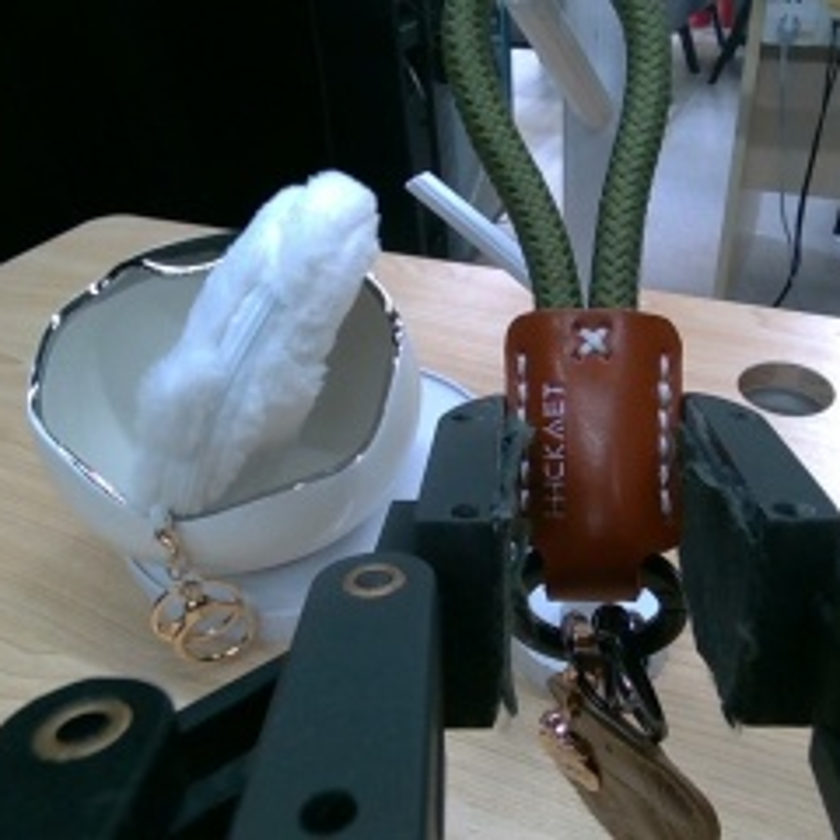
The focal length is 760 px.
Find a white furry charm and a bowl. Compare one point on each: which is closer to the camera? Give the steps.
White furry charm: at (229, 393), depth ≈ 21.3 cm
Bowl: at (306, 491), depth ≈ 24.7 cm
Depths: 21.3 < 24.7
Answer: white furry charm
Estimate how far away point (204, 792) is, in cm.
6.3
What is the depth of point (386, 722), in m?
0.06
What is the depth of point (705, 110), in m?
2.72
